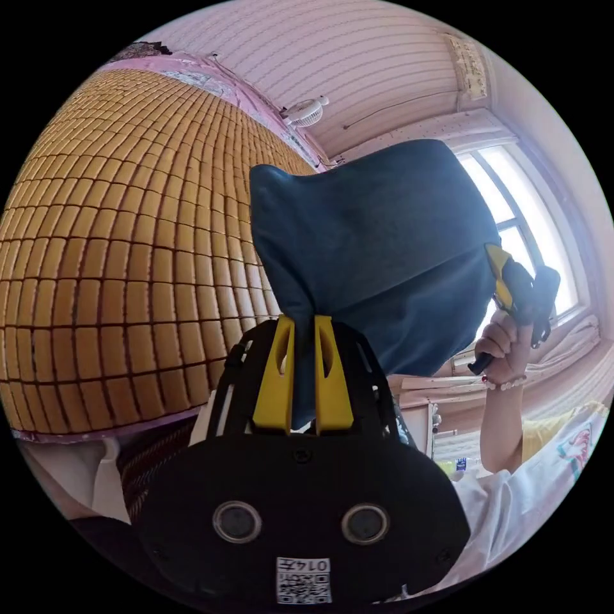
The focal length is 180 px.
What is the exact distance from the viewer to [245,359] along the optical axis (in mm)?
82

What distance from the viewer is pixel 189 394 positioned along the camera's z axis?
131mm

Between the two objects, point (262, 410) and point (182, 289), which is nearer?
point (262, 410)

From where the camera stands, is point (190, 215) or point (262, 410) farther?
point (190, 215)

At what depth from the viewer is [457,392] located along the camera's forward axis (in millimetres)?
1045

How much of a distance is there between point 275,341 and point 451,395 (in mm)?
1628

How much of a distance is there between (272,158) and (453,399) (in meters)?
1.788

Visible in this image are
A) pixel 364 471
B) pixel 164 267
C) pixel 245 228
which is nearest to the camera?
pixel 364 471

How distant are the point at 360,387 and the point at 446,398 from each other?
63.14 inches

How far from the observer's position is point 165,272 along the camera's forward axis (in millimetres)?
139

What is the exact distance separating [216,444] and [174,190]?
26.2 cm

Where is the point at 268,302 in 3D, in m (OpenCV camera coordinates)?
(-0.058, -0.016, 0.252)

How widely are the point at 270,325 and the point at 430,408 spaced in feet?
5.077

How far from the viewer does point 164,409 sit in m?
0.108

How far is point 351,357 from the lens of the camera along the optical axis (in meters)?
0.086

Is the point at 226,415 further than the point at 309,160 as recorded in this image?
No

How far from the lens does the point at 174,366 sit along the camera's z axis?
128 millimetres

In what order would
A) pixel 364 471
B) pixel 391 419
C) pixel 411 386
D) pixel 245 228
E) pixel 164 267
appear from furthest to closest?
1. pixel 411 386
2. pixel 245 228
3. pixel 164 267
4. pixel 391 419
5. pixel 364 471

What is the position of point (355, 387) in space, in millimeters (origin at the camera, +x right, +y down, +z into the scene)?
(19, 32, 72)

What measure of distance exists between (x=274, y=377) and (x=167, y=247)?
0.175 metres

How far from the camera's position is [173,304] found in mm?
141

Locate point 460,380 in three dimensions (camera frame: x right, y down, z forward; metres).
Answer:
(1.185, 0.526, 1.058)

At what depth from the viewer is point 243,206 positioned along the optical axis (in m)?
0.254
